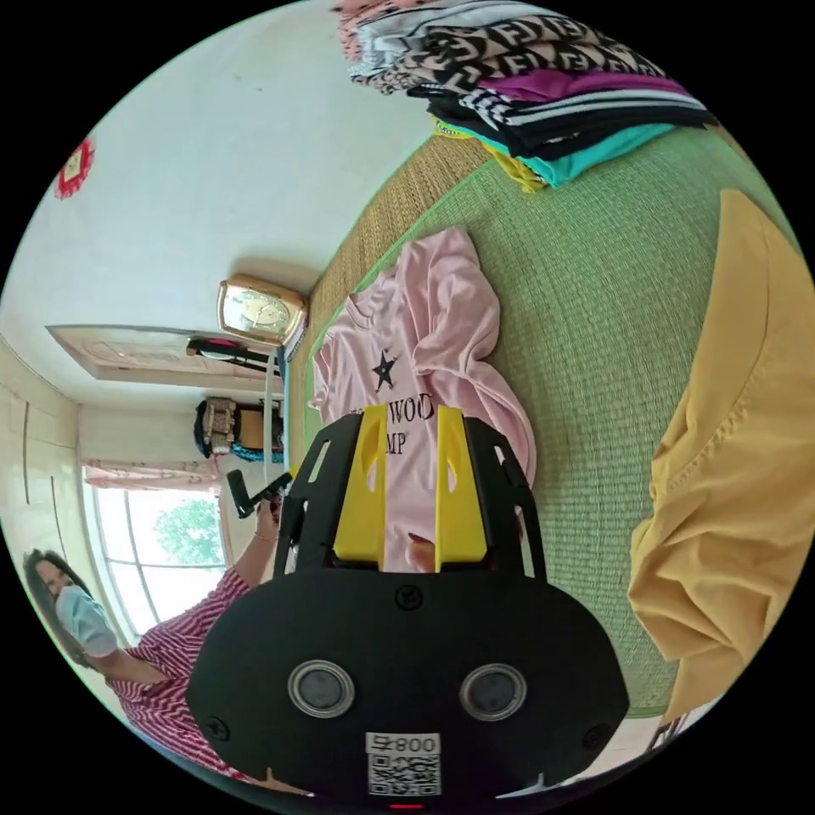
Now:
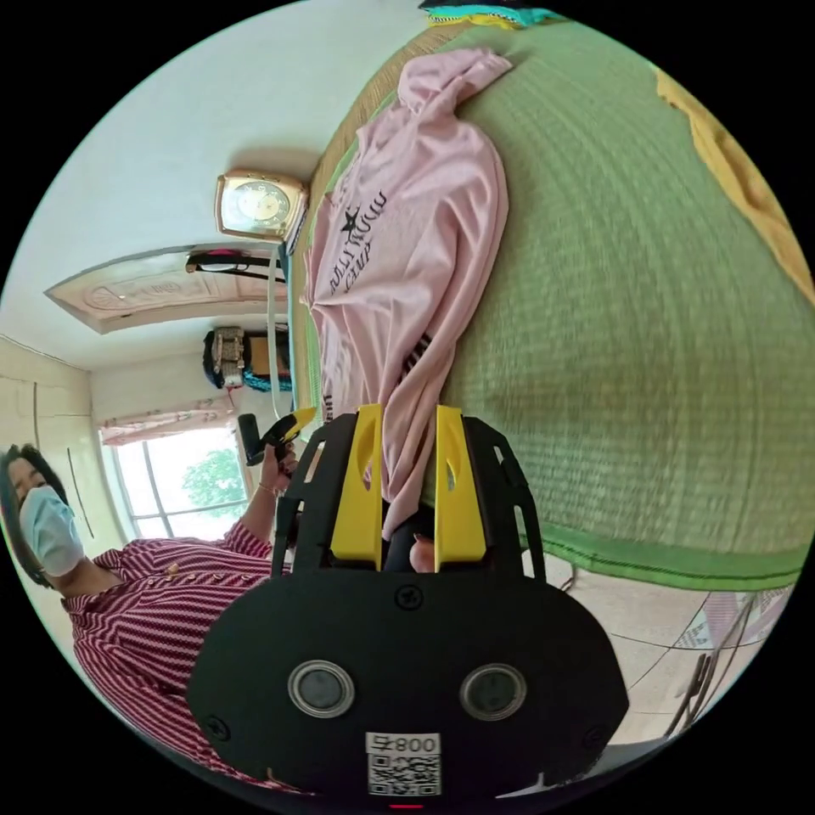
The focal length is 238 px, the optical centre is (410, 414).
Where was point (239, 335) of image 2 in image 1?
[231, 408]
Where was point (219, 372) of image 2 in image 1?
[208, 443]
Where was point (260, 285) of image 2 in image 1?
[256, 372]
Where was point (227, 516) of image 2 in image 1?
[204, 578]
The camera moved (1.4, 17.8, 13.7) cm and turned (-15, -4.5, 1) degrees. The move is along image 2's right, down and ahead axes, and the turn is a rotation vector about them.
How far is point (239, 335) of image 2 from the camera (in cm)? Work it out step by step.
In image 1: (231, 408)
Lens distortion: too large to triangulate
Depth by eye ≈ 166.1 cm
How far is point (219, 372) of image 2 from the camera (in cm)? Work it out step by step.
In image 1: (208, 443)
Lens distortion: too large to triangulate
Depth by eye ≈ 155.6 cm
